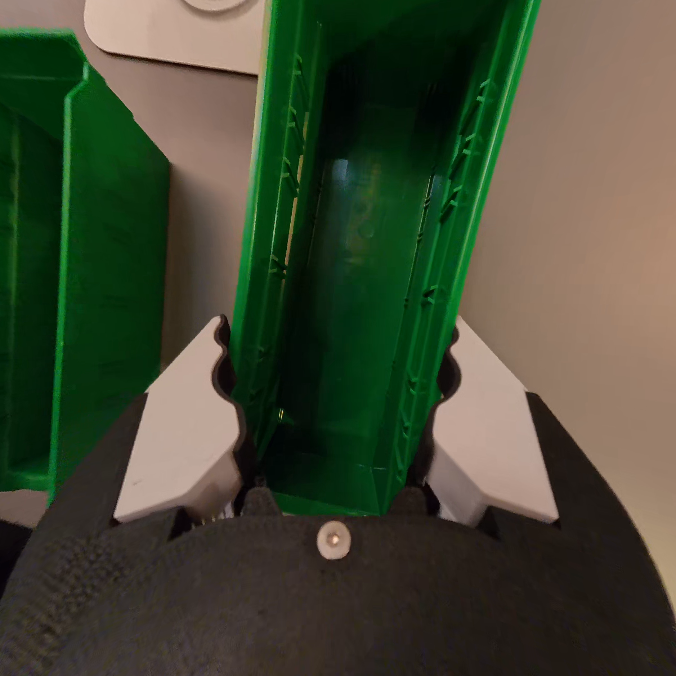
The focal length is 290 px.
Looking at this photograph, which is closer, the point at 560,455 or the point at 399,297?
the point at 560,455

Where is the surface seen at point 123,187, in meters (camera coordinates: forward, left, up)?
(0.203, 0.149, 0.105)

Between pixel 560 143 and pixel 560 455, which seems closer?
pixel 560 455

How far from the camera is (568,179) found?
9.46 inches

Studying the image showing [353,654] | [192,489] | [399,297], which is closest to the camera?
[353,654]

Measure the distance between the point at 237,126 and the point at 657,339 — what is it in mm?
398

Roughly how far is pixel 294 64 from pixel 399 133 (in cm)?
7.9

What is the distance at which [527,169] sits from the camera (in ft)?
0.795

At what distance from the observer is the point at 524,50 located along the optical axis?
105 millimetres

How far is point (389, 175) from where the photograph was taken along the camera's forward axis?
18.4 centimetres

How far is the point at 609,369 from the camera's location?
0.241 meters

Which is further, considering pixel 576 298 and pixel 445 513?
pixel 576 298

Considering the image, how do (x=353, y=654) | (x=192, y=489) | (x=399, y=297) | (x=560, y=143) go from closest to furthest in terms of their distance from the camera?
1. (x=353, y=654)
2. (x=192, y=489)
3. (x=399, y=297)
4. (x=560, y=143)

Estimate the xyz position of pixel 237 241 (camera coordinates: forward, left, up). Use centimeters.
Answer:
(25.9, 8.9, 8.6)

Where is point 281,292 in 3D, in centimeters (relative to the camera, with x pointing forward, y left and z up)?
(15.8, 3.1, 2.5)

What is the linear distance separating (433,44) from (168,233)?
23.8cm

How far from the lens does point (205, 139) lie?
0.848 feet

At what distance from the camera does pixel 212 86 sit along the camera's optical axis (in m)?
0.257

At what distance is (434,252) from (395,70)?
4.36 inches

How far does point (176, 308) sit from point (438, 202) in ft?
0.759

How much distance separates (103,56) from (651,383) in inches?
21.82

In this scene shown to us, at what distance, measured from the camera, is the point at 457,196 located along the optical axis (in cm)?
13.0

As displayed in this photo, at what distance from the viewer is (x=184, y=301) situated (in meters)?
0.262
